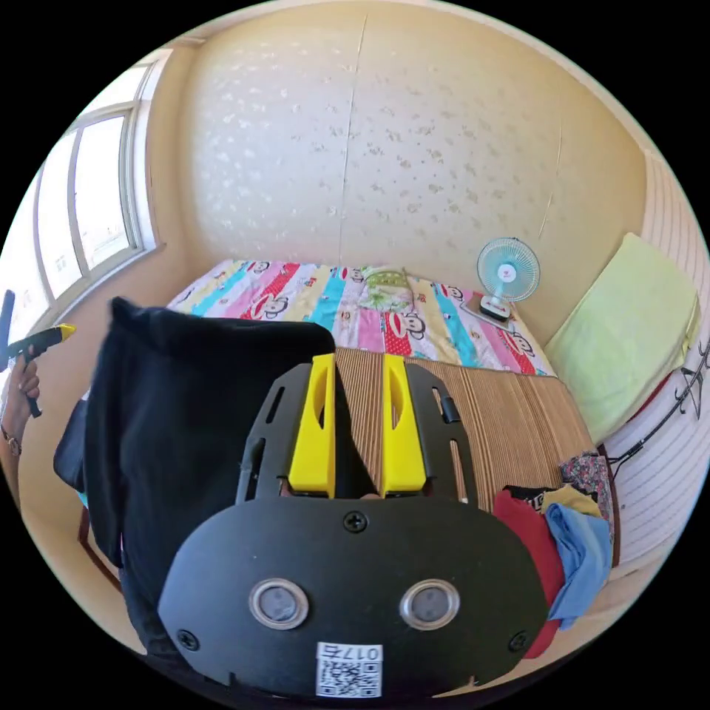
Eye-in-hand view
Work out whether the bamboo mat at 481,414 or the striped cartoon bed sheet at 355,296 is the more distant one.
The striped cartoon bed sheet.

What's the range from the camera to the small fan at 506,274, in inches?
About 39.9 inches.

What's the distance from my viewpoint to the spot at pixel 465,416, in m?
About 0.666 meters.

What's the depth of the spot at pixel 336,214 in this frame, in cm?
About 118.6 centimeters.

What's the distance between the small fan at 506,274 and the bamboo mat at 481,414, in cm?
About 93.5 centimeters.

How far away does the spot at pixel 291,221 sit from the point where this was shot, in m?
About 1.228 meters.

